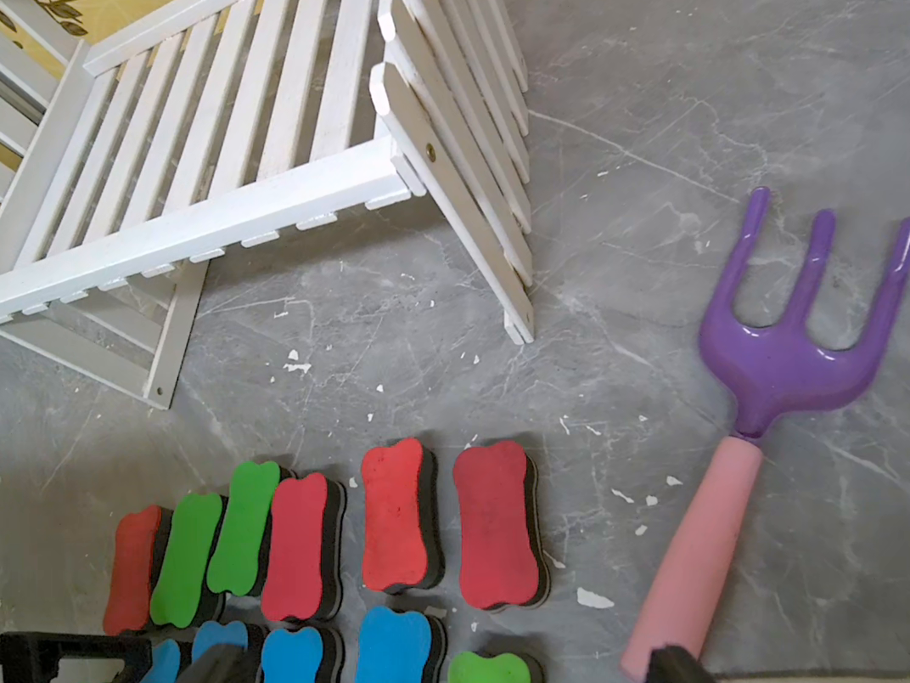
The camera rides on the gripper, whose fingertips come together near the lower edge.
the green eraser at <239, 552> left/right from fingers = 109 millimeters left.
the purple rake at <783, 375> horizontal offset from tool tip = 150 millimeters right.
camera-to-purple rake at <783, 375> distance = 250 millimeters.
